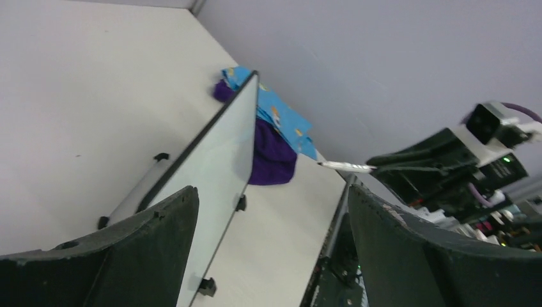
Query: I'd like the distance from the camera to the marker. A rough figure will do.
Result: 322 mm
Query: Lateral shift needed to align the end effector with the marker? A rough figure will do.
Result: Right by 106 mm
